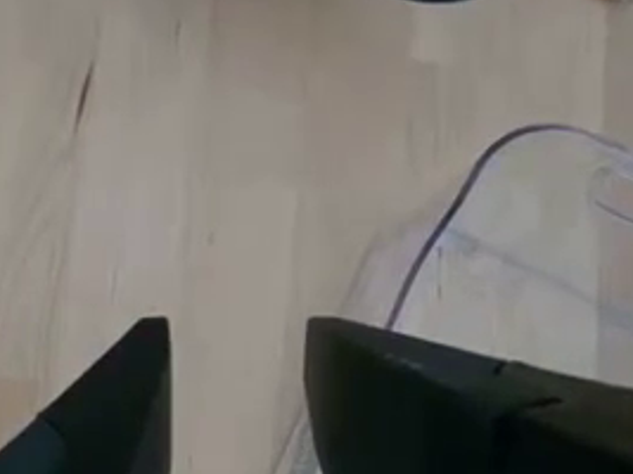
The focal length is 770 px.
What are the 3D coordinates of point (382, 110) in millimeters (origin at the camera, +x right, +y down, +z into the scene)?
(28, -57, 361)

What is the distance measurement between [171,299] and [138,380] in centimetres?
23.9

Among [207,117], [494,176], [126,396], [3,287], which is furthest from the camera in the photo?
[494,176]

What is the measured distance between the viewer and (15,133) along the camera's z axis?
310 mm

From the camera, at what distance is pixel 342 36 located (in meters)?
0.361

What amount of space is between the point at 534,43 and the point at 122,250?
0.217 m

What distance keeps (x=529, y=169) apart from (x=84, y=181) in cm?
20.2

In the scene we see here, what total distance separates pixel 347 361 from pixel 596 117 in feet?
1.084

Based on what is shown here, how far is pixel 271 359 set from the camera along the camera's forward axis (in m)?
0.328

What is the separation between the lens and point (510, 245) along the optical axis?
36.9cm

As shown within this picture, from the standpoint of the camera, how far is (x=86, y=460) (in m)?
0.064

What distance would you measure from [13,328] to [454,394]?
0.869 ft

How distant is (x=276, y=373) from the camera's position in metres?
0.328

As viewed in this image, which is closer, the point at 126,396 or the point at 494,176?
the point at 126,396

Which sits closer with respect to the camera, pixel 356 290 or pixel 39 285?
pixel 39 285

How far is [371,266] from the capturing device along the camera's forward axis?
13.68 inches

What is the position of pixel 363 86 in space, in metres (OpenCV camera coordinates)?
(0.020, -0.068, 0.360)

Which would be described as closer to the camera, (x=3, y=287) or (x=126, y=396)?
(x=126, y=396)

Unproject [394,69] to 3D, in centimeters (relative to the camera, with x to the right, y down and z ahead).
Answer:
(3.4, -7.6, 36.6)

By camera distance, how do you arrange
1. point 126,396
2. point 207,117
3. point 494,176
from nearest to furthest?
point 126,396, point 207,117, point 494,176

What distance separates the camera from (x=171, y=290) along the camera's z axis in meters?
0.320

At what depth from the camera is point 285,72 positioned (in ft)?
1.150
